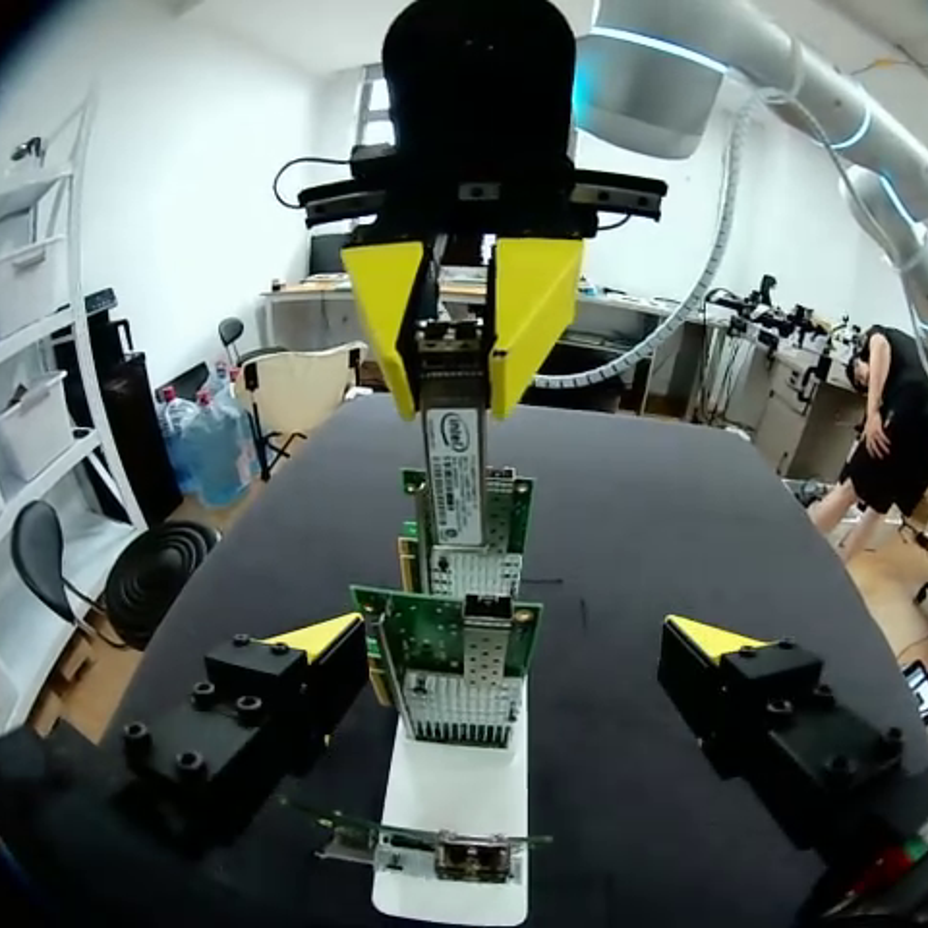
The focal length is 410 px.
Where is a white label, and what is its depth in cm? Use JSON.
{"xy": [451, 426], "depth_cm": 8.5}
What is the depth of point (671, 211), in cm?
234.1
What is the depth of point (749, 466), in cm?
55.1
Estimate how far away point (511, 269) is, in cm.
8.6
